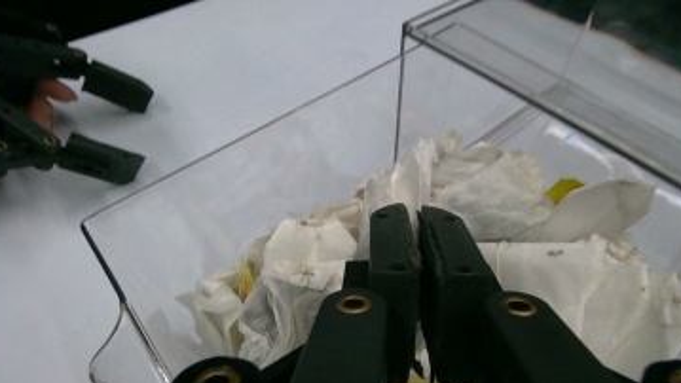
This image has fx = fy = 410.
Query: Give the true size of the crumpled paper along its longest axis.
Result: Roughly 4.7 centimetres
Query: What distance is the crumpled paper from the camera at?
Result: Roughly 15.3 centimetres
